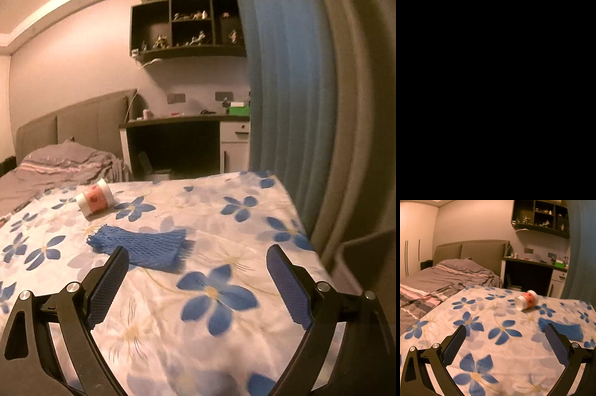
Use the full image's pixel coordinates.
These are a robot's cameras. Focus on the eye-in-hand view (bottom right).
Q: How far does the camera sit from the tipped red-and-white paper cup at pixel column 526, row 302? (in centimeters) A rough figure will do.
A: 38 centimeters from the camera.
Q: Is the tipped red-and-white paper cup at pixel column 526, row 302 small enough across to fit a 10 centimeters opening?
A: yep
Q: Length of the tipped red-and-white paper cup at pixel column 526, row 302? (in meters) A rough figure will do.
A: I'd guess 0.10 meters.
